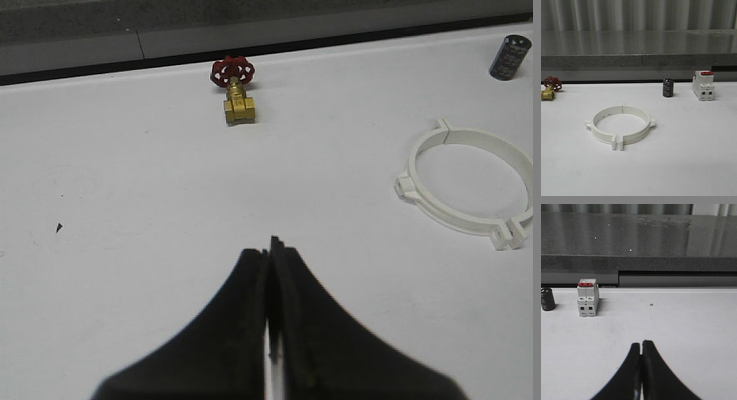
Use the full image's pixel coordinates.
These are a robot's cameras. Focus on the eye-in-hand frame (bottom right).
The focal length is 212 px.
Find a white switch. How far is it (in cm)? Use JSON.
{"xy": [587, 297], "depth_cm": 46.5}
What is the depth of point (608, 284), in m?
0.604
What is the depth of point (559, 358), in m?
0.375
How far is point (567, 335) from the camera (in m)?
0.426
